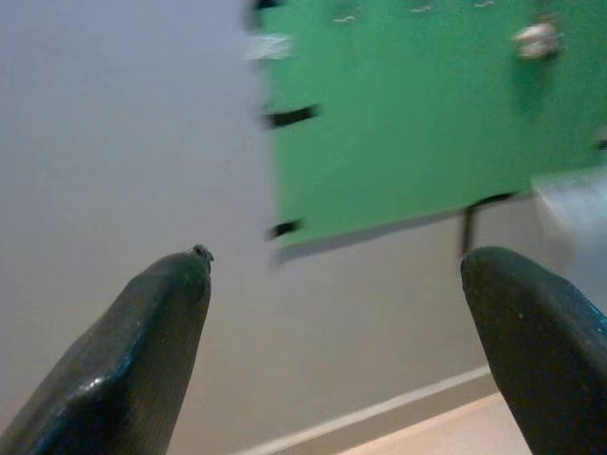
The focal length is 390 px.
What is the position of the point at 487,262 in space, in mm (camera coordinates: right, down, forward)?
(42, 8, 90)

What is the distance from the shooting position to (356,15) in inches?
17.28

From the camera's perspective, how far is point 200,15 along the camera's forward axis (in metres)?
0.377

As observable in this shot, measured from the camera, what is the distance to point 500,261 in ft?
0.285

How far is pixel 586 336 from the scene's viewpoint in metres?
0.061

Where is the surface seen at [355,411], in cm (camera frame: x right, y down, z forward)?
(10.2, 38.5, 80.4)

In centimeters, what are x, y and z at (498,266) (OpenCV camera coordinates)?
(4.3, 0.9, 8.6)

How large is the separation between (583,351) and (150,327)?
0.229 ft

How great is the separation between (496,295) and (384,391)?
2.619 feet

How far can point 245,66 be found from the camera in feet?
1.373

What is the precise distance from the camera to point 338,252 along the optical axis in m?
0.581

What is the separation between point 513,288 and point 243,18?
0.405 metres

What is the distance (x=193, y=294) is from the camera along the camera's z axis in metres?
0.082

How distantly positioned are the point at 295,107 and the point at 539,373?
0.435 meters

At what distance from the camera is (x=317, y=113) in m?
0.480

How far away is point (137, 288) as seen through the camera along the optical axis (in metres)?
0.079
